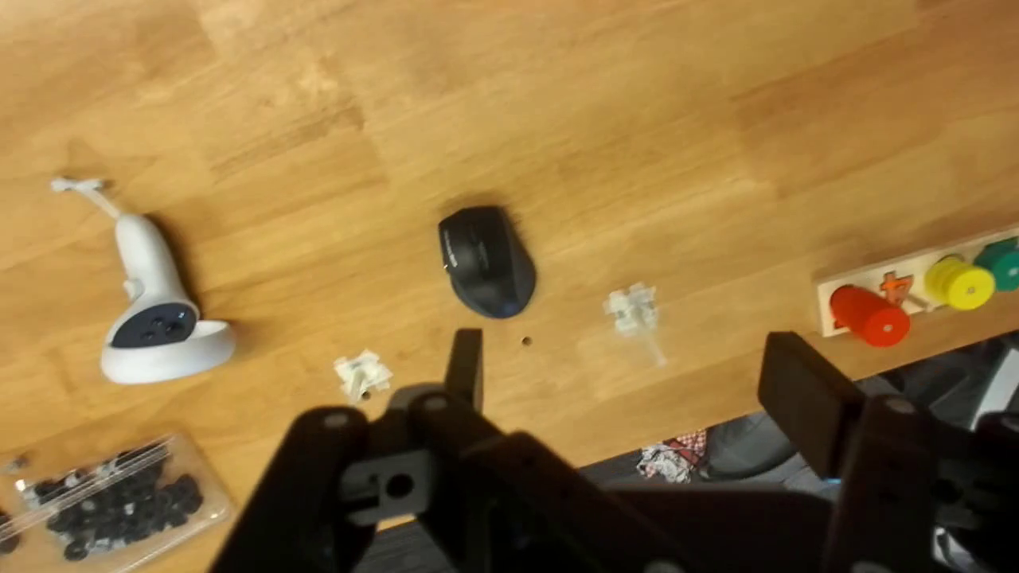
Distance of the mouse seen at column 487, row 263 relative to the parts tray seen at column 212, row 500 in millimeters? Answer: about 369 mm
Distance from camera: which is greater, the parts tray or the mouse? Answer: the parts tray
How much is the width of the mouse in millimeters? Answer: about 67 mm
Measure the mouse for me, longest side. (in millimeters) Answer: about 99 mm
